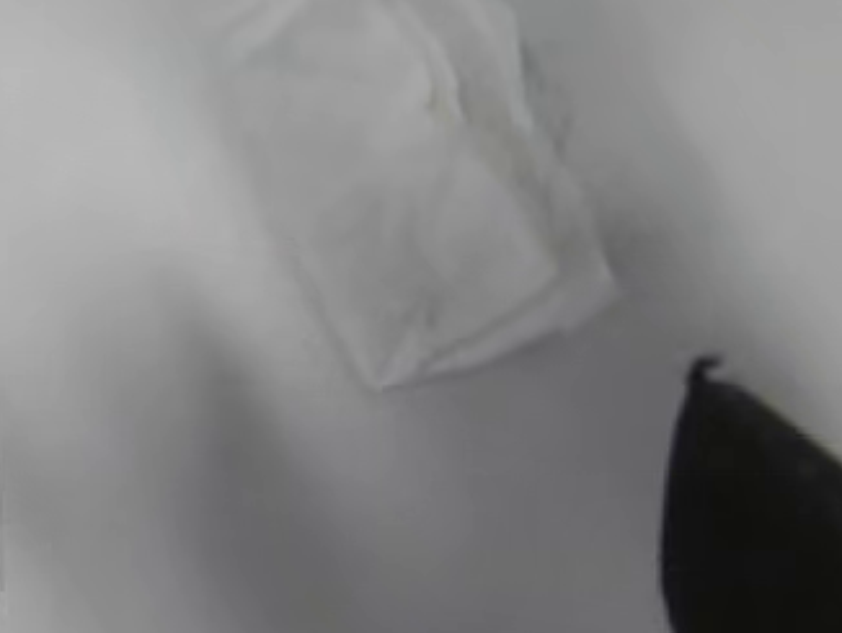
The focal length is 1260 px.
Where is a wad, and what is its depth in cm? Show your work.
Position in the image: (417, 192)
Edges: (264, 225), (557, 103)
Apparent span = sqrt((557 - 264)^2 + (225 - 103)^2) = 317 px
Actual span: about 5.2 cm
Distance from the camera = focal length * actual span / apparent span = 1260 * 5.2 / 317 = 20.7 cm
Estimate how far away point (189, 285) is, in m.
0.210
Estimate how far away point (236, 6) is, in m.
0.211
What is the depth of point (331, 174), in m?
0.200
